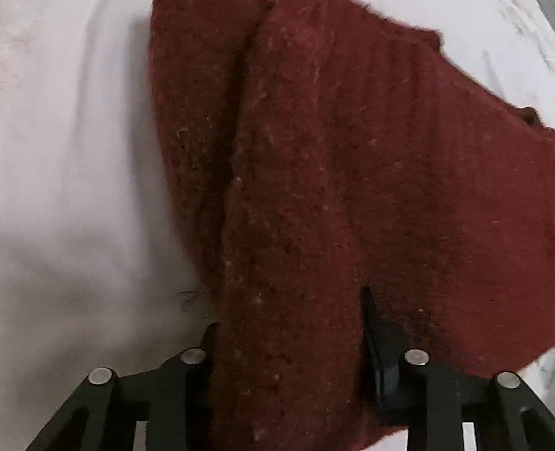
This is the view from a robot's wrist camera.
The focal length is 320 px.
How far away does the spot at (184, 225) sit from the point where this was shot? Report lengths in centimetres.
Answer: 10.9 centimetres.
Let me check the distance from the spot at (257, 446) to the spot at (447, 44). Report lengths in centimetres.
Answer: 30.3 centimetres.
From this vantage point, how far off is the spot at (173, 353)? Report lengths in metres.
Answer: 0.107 metres.
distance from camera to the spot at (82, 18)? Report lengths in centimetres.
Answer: 11.2 centimetres.
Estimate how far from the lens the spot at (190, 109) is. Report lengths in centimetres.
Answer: 10.9 centimetres.
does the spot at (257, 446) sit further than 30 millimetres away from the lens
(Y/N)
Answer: Y.
